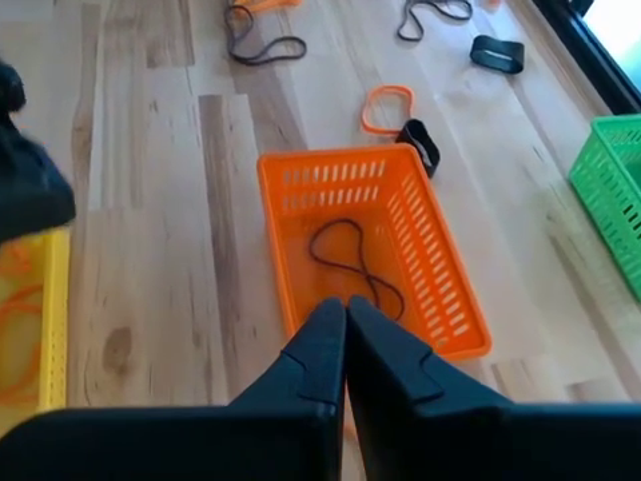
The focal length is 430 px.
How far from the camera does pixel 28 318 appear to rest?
264 millimetres

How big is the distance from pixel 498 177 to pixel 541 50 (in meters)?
0.204

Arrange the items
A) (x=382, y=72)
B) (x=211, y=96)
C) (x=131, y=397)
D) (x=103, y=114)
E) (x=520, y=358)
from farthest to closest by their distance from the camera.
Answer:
(x=382, y=72), (x=211, y=96), (x=103, y=114), (x=520, y=358), (x=131, y=397)

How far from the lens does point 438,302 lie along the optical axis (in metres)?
0.284

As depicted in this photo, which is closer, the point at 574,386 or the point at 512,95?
the point at 574,386

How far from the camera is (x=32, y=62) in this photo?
0.375 metres

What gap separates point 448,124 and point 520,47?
129mm

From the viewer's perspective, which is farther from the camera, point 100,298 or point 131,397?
point 100,298

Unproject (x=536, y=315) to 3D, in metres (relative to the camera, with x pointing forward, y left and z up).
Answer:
(0.320, -0.157, -0.055)

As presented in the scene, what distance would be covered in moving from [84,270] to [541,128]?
41.4 centimetres

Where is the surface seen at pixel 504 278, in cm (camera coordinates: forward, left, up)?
(33.2, -13.9, -2.9)

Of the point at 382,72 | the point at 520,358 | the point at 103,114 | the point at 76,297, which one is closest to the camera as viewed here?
the point at 76,297

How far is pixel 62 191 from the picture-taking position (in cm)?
13.4

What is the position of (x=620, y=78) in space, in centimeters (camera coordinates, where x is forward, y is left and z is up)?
(44.4, -30.2, 16.4)

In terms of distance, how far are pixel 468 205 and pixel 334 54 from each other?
203 millimetres

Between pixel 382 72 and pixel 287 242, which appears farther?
pixel 382 72

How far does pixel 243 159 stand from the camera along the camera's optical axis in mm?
354

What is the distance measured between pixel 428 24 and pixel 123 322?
429 millimetres

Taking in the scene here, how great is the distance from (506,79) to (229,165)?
30.2 cm

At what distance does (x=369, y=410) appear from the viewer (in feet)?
0.258

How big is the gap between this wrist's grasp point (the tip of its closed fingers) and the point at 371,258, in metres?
0.214

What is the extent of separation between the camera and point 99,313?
277 millimetres

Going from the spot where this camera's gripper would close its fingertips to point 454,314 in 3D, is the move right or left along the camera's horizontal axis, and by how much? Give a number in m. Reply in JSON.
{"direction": "right", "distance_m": 0.075}

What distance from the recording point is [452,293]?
27.0 centimetres

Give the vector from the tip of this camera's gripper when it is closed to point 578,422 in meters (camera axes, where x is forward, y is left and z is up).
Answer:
(-0.075, -0.013, 0.004)

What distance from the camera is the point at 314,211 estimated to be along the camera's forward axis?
1.089ft

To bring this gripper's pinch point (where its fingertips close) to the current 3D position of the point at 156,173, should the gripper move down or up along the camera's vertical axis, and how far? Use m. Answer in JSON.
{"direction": "up", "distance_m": 0.072}
